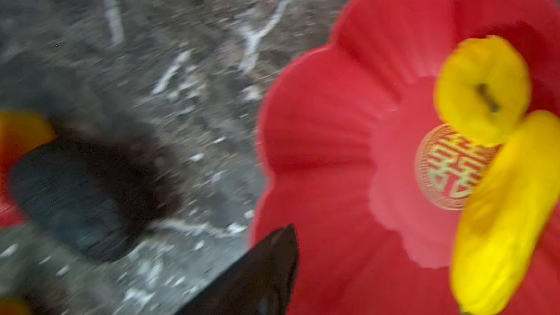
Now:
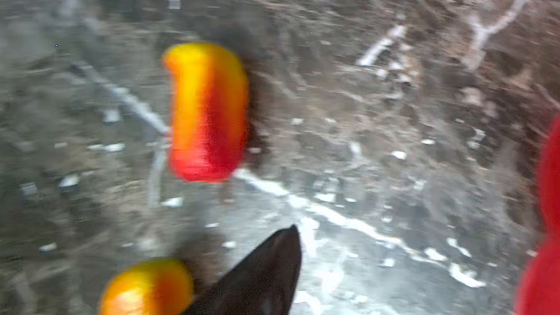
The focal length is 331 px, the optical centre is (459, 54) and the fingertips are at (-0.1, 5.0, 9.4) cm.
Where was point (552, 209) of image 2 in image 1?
[273, 161]
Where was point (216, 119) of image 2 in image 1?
[6, 169]
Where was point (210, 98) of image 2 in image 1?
[3, 154]
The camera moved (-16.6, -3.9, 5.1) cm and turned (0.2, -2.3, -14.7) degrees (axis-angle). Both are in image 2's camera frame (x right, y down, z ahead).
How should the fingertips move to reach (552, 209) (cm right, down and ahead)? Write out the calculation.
Match in image 1: (273, 161)
Lens distortion: small
Without the rotation = (273, 161) rotated by (-0.2, 2.3, 14.7) degrees = (269, 112)
Parallax in x = 269 − 552 = -283 px
Pixels from centre = 269 − 459 = -190 px
Depth = (focal length × move right − pixels from centre × move ahead) / parallax = (331 × (-16.6) − (-190) × 5.1) / (-283) = (-5494.6 − (-969)) / (-283) = -4525.6 / (-283) = 16.0 cm
Right of the camera ≈ 4.5 cm
Down from the camera ≈ 7.0 cm
Offset = (right, down, depth) − fingertips = (4.5, 7.0, 16.0) − (-0.1, 5.0, 9.4) = (4.6, 2.0, 6.6) cm
If I closed now, would that point be between the fingertips? no
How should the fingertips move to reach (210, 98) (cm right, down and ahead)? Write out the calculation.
Match in image 1: (3, 154)
Lens distortion: small
Without the rotation = (3, 154) rotated by (-0.2, 2.3, 14.7) degrees = (30, 39)
Parallax in x = 30 − 210 = -180 px
Pixels from centre = 30 − 459 = -429 px
Depth = (focal length × move right − pixels from centre × move ahead) / parallax = (331 × (-16.6) − (-429) × 5.1) / (-180) = (-5494.6 − (-2187.9)) / (-180) = -3306.7 / (-180) = 18.4 cm
Right of the camera = (x − centre x) × depth / focal length = (210 − 459) × 18.4 / 331 = -13.8 cm
Down from the camera = (y − centre y) × depth / focal length = (98 − 54) × 18.4 / 331 = 2.4 cm
Offset = (right, down, depth) − fingertips = (-13.8, 2.4, 18.4) − (-0.1, 5.0, 9.4) = (-13.7, -2.6, 9.0) cm
If I closed now, would that point be between the fingertips? no
